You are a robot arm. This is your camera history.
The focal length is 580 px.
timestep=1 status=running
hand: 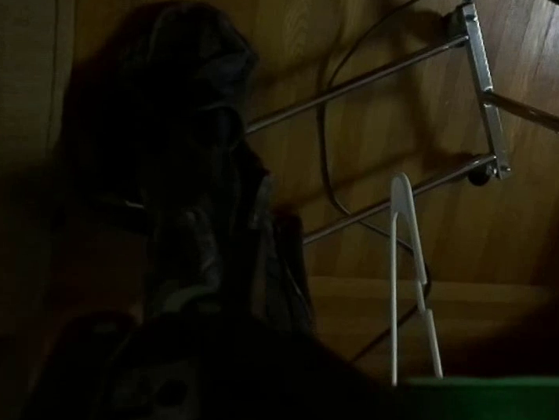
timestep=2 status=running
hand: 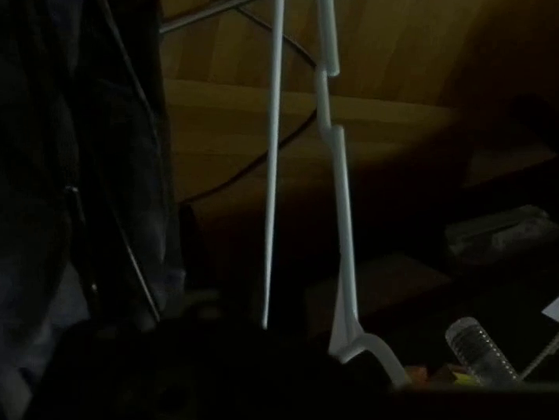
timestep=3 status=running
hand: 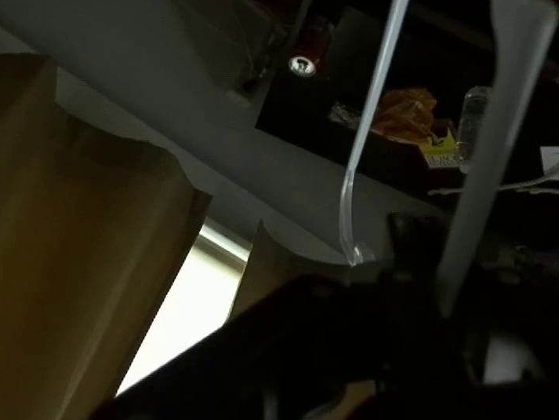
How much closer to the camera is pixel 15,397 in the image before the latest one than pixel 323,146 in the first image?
90.5 cm
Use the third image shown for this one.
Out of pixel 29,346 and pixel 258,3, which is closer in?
Pixel 29,346
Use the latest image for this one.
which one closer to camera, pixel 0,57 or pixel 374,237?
Pixel 0,57
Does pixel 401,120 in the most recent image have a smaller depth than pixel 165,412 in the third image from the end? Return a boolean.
False
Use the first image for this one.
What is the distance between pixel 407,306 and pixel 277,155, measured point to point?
50.4 cm
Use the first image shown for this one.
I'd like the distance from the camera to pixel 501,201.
130.9 cm
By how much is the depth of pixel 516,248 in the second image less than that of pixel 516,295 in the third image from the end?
34.7 cm
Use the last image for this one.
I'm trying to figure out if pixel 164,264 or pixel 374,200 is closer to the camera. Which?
Pixel 164,264
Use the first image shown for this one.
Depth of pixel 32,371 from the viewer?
90.5 cm
